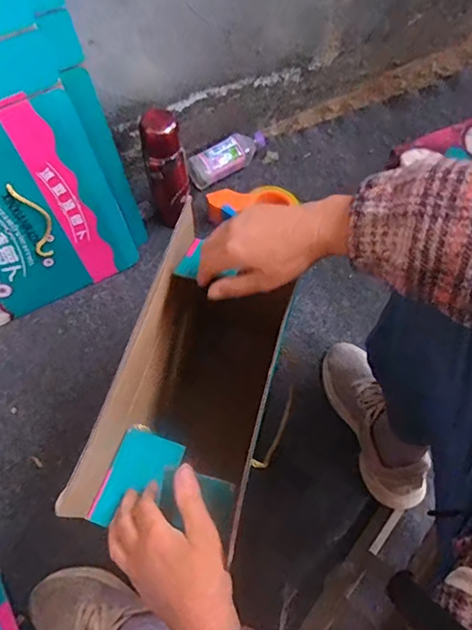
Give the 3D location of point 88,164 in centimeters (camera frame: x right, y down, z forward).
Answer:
(-22.2, -22.5, 69.6)

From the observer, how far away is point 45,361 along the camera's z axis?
795 millimetres

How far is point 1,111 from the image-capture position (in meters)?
0.60

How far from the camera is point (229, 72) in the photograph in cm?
82.7

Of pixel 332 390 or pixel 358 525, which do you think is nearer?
pixel 358 525

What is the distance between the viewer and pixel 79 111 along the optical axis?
648mm

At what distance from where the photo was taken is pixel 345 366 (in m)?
0.73

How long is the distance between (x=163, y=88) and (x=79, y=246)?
30.2 centimetres

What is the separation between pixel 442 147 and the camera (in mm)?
813

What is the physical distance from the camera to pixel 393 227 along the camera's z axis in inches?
13.97

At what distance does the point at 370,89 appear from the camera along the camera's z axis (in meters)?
1.03

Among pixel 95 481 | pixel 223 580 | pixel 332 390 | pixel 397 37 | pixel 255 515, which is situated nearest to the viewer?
pixel 223 580

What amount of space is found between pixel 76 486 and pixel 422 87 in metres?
1.07

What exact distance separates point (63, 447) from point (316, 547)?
413 mm

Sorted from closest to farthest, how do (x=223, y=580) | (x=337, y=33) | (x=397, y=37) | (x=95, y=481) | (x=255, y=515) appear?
1. (x=223, y=580)
2. (x=95, y=481)
3. (x=255, y=515)
4. (x=337, y=33)
5. (x=397, y=37)

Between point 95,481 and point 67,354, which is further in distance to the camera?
point 67,354

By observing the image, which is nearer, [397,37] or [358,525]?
[358,525]

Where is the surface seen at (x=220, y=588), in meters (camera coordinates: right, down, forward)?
(-0.012, 0.204, 0.346)

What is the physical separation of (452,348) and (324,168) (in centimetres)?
63.4

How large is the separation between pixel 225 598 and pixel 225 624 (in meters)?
0.02

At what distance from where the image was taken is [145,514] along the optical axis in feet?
1.30

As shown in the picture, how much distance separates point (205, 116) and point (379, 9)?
392 millimetres

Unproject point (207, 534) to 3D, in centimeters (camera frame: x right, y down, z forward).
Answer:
(-2.3, 17.2, 36.4)
